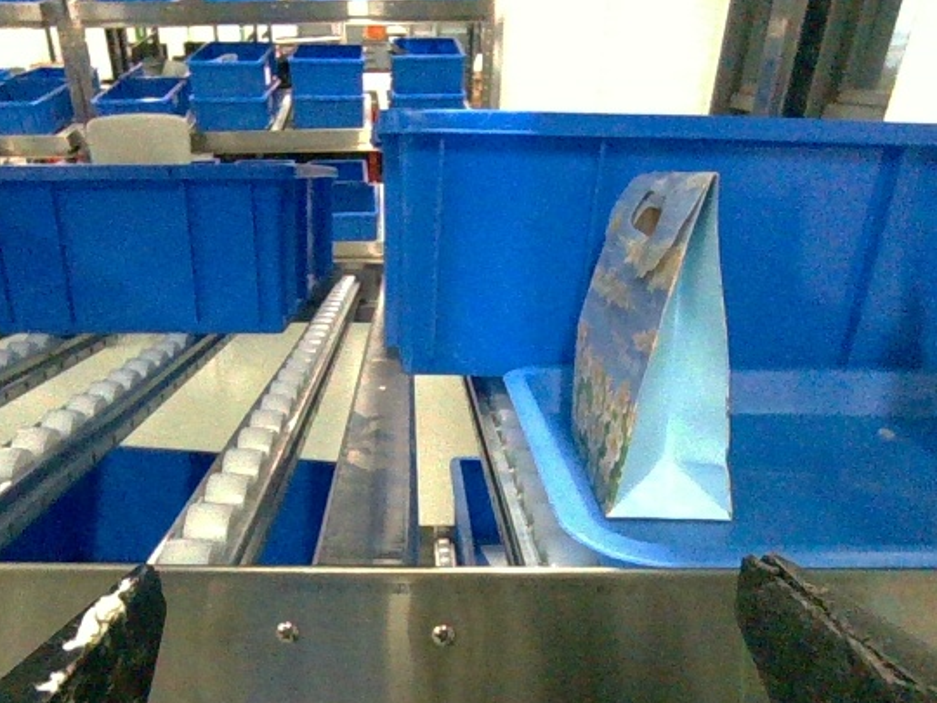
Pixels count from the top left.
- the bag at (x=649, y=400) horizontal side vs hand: right
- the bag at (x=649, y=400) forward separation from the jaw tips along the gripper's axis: 20cm
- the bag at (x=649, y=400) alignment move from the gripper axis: 11cm right, 8cm down
